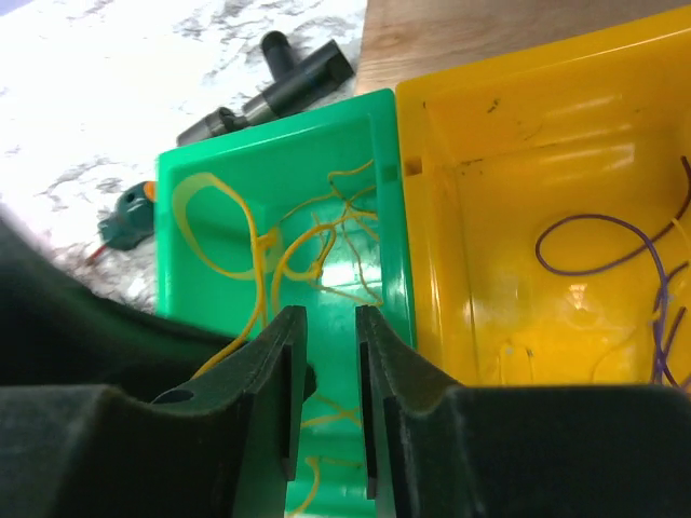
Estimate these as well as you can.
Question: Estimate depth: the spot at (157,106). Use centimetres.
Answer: 35.0 cm

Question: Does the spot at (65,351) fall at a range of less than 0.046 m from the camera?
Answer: no

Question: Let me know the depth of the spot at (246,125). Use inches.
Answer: 11.4 in

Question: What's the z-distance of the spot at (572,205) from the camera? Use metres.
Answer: 0.199 m

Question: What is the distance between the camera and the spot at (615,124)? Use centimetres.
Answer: 17.9 cm

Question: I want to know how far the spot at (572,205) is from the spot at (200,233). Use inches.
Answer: 7.1 in

